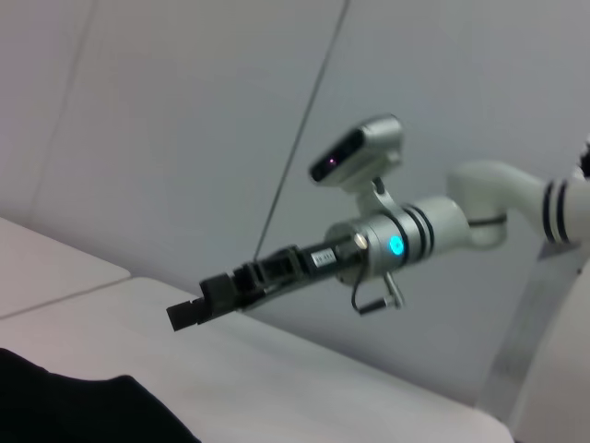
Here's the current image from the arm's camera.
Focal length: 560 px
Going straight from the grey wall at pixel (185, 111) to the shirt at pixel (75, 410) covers 50 centimeters.
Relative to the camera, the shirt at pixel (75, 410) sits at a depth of 44 centimeters.
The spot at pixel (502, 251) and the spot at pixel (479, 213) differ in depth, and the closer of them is the spot at pixel (479, 213).
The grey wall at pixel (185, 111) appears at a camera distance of 83 centimeters.
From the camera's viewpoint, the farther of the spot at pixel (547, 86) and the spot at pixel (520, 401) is the spot at pixel (520, 401).
